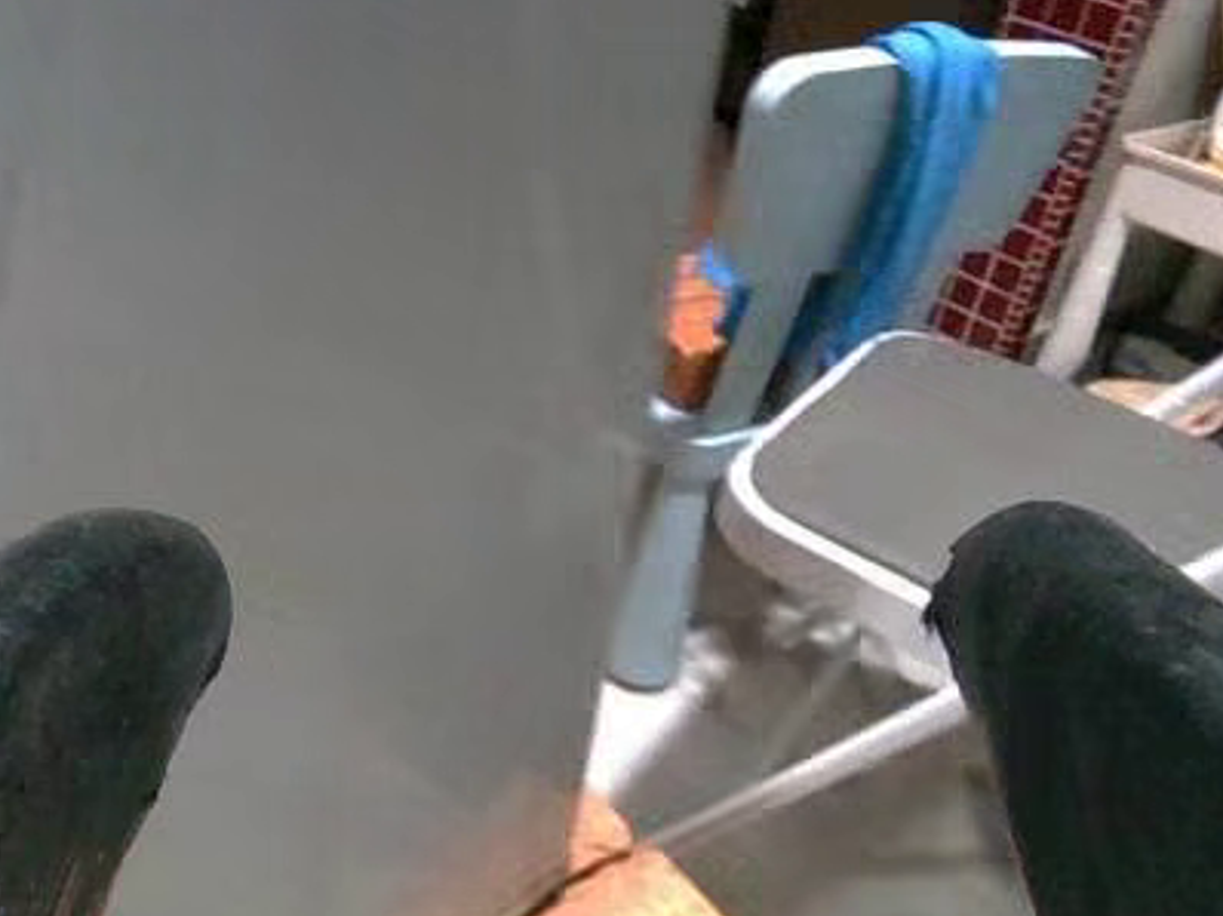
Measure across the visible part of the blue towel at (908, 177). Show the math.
Real span ≈ 24.6 cm
Edges: (868, 337), (948, 24)
Span in pixels = sqrt((948 - 868)^2 + (337 - 24)^2) = 323 px
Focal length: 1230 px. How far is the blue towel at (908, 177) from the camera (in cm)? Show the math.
Distance from the camera = focal length * real span / span in pixels = 1230 * 24.6 / 323 = 93.7 cm
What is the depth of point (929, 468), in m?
0.862
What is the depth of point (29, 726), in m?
0.070
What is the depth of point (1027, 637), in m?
0.089
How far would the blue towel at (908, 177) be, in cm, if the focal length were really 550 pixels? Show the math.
Distance from the camera = focal length * real span / span in pixels = 550 * 24.6 / 323 = 41.9 cm
